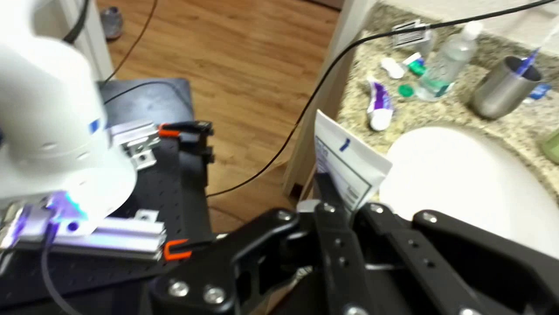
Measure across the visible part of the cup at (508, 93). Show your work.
Real span ≈ 8.8 cm
Edges: (488, 73), (519, 104)
Span in the image = √((519 − 488)² + (104 − 73)²) = 44 px
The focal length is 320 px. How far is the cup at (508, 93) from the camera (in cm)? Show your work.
Distance from the camera = focal length × real span / span in the image = 320 × 8.8 / 44 = 64.0 cm
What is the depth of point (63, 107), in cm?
35.8
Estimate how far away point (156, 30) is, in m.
2.201
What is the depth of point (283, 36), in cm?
240.0
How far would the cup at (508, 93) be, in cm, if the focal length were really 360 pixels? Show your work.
Distance from the camera = focal length × real span / span in the image = 360 × 8.8 / 44 = 72.0 cm
